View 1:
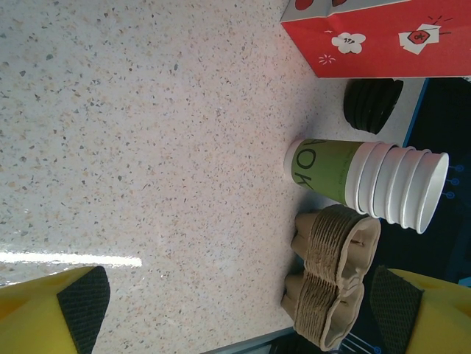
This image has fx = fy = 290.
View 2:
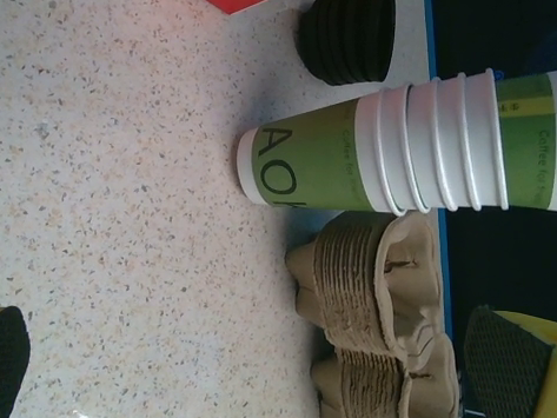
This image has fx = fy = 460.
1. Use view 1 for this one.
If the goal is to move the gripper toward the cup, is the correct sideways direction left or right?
Right
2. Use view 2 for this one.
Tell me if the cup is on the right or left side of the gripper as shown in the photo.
Right
